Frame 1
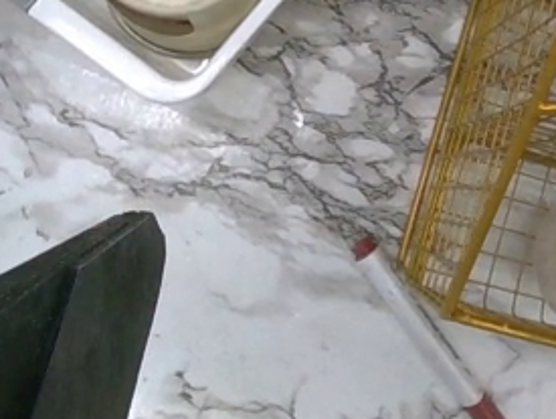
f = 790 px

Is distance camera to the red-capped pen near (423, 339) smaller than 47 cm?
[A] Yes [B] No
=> [A]
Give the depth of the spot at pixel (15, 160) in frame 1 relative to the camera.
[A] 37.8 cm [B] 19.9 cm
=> [A]
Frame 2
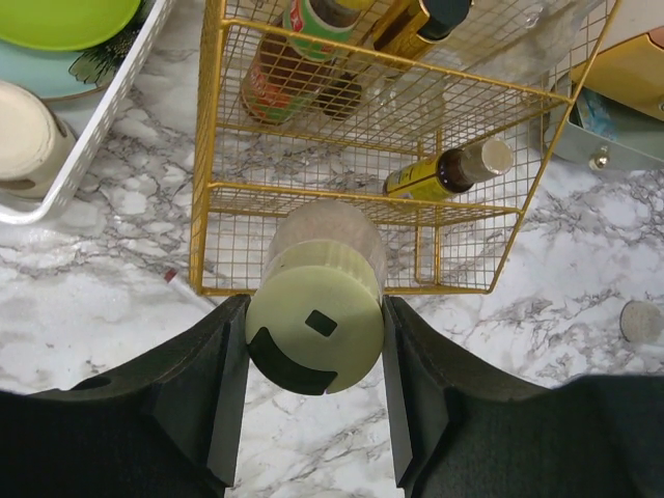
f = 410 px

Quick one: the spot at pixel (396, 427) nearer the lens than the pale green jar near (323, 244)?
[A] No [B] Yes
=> [B]
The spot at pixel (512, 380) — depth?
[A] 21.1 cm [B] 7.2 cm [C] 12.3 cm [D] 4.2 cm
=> [B]
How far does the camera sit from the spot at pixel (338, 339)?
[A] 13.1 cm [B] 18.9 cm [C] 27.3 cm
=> [A]
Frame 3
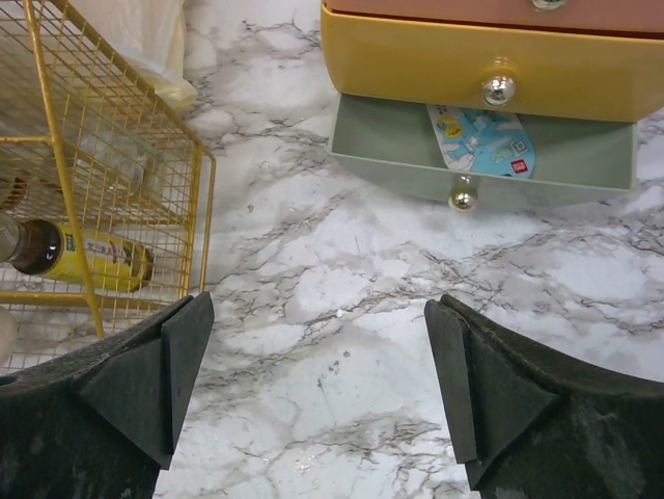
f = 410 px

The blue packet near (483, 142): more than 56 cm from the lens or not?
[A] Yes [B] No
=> [B]
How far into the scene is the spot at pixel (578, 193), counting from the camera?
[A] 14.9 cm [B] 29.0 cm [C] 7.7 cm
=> [B]
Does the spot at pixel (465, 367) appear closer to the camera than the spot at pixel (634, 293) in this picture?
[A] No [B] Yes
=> [B]
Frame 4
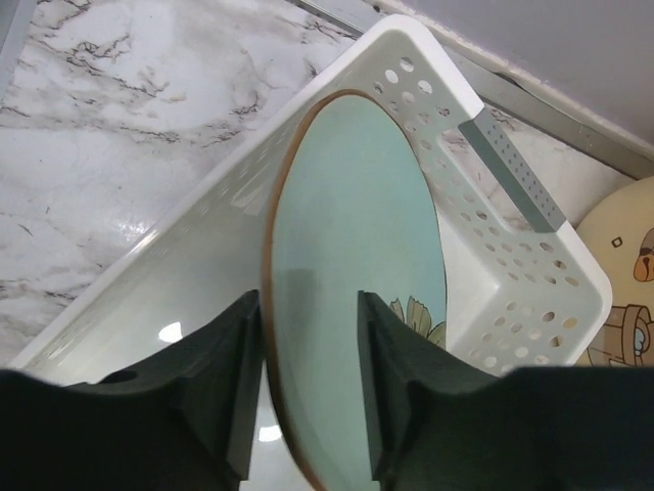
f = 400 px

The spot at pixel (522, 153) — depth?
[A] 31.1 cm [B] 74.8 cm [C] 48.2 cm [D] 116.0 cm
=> [A]
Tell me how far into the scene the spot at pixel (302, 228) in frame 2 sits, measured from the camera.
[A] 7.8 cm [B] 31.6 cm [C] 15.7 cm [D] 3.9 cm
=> [C]
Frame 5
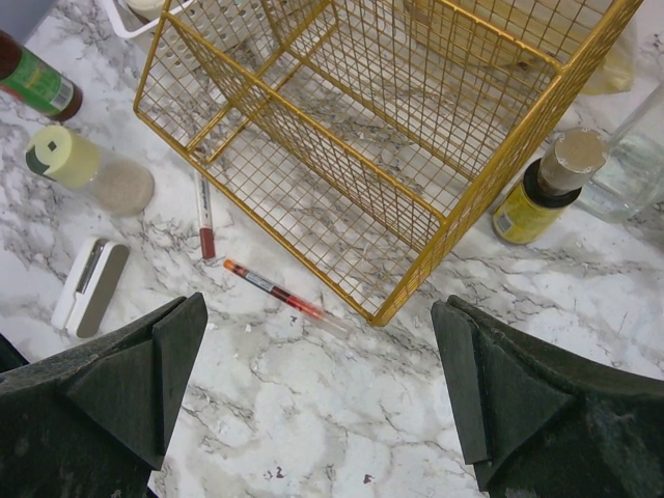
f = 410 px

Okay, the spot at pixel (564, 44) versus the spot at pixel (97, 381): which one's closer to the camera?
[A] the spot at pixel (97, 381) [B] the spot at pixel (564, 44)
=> [A]
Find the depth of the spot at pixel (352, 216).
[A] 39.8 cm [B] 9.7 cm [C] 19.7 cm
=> [A]
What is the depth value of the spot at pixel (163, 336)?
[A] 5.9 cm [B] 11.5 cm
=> [B]
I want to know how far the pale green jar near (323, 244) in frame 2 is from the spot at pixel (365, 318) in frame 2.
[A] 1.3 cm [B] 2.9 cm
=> [B]
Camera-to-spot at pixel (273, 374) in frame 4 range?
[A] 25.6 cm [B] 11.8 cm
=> [B]
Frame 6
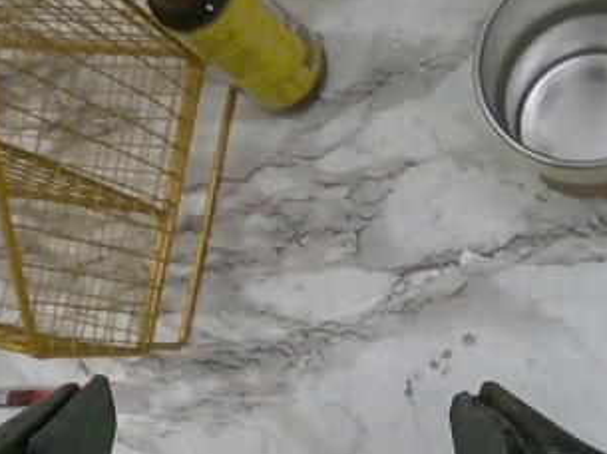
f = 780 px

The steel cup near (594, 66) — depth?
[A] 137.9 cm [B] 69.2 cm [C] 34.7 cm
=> [C]
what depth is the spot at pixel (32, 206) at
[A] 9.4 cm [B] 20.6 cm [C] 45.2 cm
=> [C]
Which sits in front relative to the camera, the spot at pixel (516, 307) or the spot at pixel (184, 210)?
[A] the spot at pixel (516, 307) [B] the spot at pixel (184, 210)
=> [A]
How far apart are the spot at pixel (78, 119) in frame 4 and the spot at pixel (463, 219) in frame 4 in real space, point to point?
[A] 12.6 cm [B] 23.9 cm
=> [B]
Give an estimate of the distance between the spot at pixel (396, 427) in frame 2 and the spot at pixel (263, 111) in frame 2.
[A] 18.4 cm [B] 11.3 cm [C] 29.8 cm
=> [C]
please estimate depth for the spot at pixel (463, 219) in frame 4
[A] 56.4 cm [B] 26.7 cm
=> [B]
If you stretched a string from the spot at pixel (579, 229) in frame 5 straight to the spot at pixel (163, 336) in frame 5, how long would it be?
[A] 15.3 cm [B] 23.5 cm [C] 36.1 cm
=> [C]
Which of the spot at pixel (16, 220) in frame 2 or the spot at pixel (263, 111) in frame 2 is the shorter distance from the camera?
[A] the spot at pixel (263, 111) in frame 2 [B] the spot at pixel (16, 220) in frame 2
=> [B]
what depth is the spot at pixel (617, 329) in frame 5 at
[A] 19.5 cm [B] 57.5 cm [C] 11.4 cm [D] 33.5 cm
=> [D]
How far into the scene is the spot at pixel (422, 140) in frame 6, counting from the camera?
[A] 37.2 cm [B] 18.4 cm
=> [A]
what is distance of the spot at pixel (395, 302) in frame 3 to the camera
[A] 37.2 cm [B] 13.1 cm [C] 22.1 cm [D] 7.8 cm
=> [A]
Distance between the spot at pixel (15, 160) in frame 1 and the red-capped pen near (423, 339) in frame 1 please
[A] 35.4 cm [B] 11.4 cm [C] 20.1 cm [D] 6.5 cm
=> [C]
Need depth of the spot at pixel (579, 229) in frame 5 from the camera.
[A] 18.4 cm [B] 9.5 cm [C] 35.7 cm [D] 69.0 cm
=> [C]
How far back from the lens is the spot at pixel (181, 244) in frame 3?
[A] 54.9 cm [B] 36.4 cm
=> [B]
